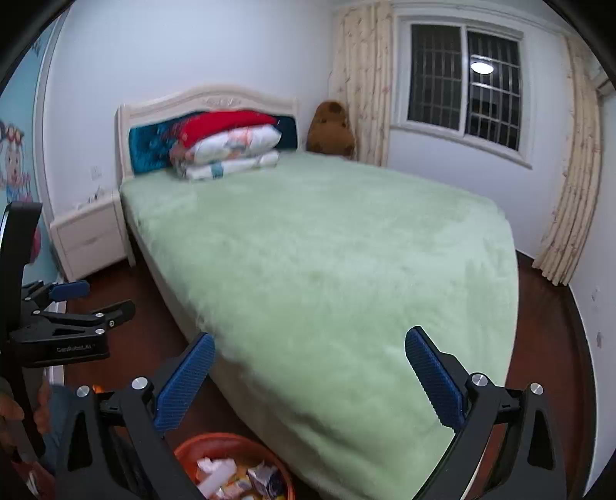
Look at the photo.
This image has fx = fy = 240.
Question: Does the spot at (279,280) appear closer to the camera than the spot at (467,156) in this picture?
Answer: Yes

Question: At which pixel can you see the orange bin, and how far away, in inches?
Answer: (193,446), 12.3 inches

Question: Estimate the camera's range to the spot at (438,409). Give it in inches. Number only.
Answer: 2.8

